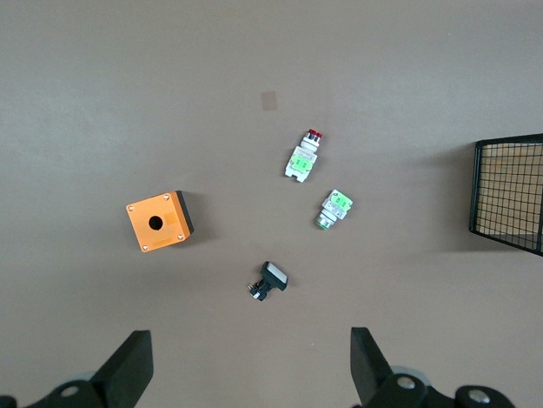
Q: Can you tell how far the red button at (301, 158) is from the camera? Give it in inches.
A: 21.2 in.
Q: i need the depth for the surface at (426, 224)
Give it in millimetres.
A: 579 mm.
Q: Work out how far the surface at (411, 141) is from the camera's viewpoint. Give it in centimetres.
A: 56.1 cm.
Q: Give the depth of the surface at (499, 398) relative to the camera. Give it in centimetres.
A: 9.2 cm.
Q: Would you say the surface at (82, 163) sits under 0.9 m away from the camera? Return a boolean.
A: True
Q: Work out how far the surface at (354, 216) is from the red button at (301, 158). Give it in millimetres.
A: 138 mm.
